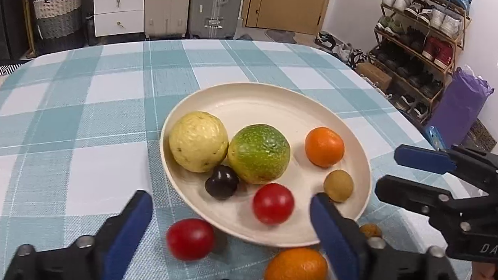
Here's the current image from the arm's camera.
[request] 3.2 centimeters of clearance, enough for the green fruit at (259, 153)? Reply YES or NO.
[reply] NO
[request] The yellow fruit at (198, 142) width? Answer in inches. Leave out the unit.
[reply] 1.8
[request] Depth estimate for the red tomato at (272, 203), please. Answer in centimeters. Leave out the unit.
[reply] 15.2
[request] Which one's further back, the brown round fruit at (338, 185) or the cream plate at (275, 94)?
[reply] cream plate
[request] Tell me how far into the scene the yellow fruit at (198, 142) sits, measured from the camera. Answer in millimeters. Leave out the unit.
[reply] 165
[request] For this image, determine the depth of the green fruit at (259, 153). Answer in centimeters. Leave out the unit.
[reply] 16.2
